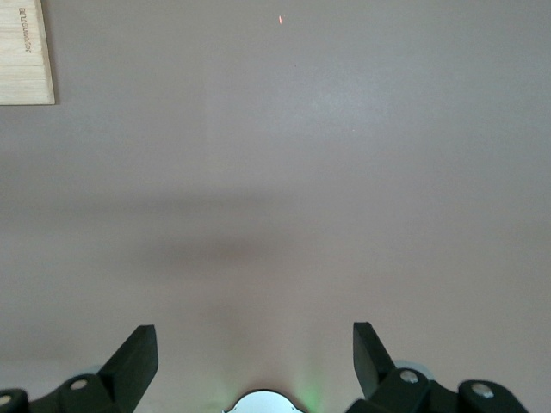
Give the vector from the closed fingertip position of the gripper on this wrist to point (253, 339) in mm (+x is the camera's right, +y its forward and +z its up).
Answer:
(-40, 540, -219)

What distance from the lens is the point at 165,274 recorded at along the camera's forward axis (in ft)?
2.22

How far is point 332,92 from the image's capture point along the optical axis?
60.0cm

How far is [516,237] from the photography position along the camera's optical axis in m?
0.65

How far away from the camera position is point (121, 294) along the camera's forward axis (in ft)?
2.26

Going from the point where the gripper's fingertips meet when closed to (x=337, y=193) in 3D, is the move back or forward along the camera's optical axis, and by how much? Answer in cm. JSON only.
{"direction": "forward", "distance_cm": 47.3}

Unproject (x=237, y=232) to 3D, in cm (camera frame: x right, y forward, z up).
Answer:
(-8.0, 65.7, -4.9)

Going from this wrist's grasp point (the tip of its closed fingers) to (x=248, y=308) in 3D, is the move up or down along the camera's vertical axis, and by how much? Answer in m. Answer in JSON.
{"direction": "down", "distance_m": 0.149}

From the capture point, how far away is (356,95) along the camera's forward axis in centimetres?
60.0

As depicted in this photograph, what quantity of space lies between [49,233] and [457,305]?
0.84 metres

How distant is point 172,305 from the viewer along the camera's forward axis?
0.69 metres

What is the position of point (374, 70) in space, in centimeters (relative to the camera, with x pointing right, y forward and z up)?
(17.3, 59.1, 24.6)

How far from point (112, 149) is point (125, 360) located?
59.4 centimetres

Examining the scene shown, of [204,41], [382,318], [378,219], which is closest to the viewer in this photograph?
[204,41]

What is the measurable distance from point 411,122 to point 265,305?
1.493ft

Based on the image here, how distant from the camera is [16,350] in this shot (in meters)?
0.72

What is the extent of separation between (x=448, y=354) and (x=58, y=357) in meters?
0.84

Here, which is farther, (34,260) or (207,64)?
(34,260)

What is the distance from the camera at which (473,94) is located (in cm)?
59.6

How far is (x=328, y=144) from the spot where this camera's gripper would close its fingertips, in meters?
0.50

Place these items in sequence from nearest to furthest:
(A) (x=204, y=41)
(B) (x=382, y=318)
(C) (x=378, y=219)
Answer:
(A) (x=204, y=41) < (C) (x=378, y=219) < (B) (x=382, y=318)

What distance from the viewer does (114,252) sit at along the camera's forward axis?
670 mm

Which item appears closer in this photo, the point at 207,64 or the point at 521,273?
the point at 207,64

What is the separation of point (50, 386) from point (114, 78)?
0.68m

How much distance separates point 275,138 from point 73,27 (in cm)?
40.7

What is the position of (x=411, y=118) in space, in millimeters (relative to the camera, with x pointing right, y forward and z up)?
(244, 606, 164)

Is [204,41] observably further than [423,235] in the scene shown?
No
